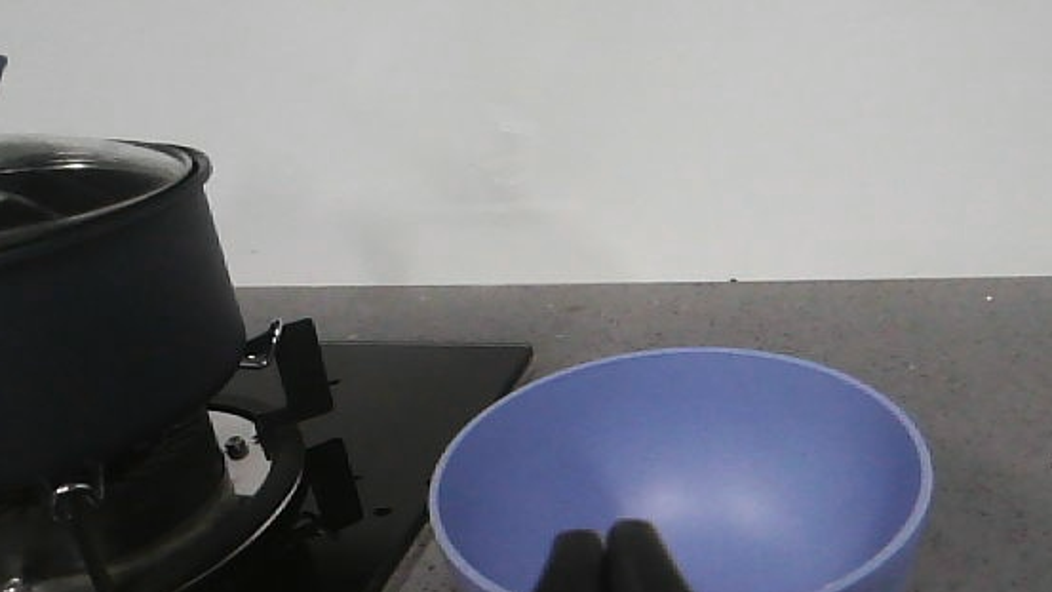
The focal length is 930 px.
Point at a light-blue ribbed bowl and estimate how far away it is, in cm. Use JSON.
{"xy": [780, 476], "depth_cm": 32.7}
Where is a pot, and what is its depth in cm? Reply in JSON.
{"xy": [116, 318], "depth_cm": 32.6}
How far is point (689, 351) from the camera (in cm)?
34.7
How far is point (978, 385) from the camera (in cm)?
44.7
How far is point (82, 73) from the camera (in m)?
0.612
